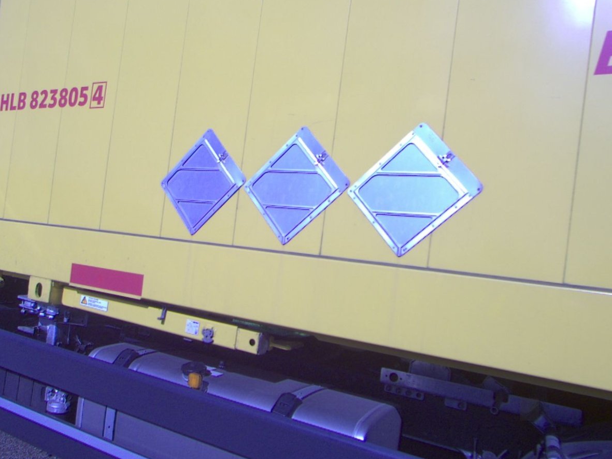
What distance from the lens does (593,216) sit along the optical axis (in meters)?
1.72

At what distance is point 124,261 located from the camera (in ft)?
7.84

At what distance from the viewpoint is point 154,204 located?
7.72ft

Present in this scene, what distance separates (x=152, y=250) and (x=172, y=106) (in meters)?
0.66

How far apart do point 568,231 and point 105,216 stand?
1975mm

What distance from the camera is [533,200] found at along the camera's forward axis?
1794 millimetres

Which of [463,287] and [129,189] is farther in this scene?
[129,189]

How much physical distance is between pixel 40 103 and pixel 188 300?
1491mm

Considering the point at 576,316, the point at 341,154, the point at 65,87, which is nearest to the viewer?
the point at 576,316

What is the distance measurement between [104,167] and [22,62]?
0.97 m

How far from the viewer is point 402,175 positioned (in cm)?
194

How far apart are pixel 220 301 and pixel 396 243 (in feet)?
2.55

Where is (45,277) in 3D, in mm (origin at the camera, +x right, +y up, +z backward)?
(-1397, -244, -2580)

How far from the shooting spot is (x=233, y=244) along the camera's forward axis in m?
2.18

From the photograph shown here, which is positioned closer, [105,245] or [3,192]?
[105,245]

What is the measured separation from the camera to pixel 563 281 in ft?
5.69

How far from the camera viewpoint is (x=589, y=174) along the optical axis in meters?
1.74

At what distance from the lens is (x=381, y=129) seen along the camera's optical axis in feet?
6.51

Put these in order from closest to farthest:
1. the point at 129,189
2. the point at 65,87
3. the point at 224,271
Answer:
the point at 224,271 < the point at 129,189 < the point at 65,87

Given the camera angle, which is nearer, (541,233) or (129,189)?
(541,233)

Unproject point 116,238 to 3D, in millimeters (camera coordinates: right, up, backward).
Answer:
(-937, -40, -2432)

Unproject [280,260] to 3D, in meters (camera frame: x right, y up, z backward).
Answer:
(-0.11, -0.12, -2.08)

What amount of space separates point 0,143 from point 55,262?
0.89 m
